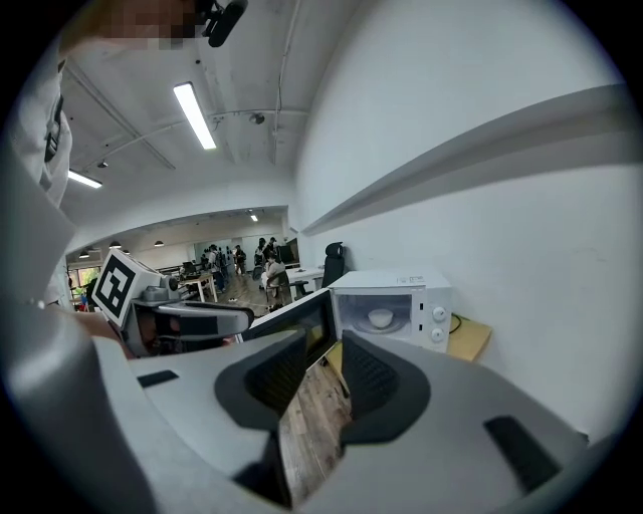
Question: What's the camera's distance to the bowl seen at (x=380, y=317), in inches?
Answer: 22.9

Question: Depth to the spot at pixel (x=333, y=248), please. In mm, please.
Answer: 1719

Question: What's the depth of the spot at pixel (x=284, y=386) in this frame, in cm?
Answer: 7.1

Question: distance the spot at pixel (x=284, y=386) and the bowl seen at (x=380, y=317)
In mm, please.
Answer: 598

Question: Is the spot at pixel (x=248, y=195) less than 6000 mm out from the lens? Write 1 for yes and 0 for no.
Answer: 1

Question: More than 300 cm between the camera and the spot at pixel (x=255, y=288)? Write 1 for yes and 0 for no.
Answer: 1

